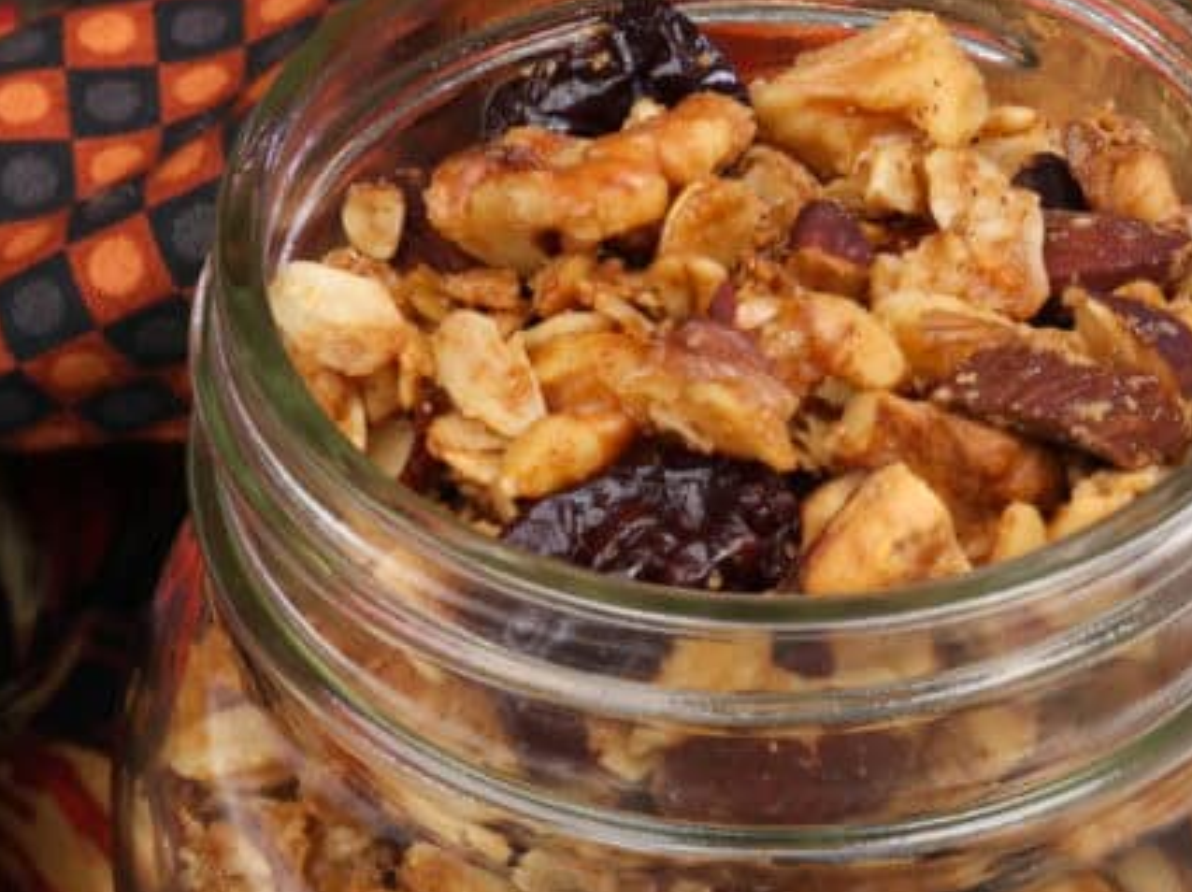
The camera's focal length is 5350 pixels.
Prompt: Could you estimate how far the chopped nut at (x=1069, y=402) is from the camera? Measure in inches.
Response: 12.7 in

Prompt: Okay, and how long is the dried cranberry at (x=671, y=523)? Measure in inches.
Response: 0.7 in

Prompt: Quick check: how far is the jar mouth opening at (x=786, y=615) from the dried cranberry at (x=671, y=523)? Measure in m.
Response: 0.020 m

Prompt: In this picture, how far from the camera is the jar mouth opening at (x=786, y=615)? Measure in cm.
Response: 30.2 cm

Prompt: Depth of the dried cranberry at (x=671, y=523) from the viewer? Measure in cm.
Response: 32.0 cm

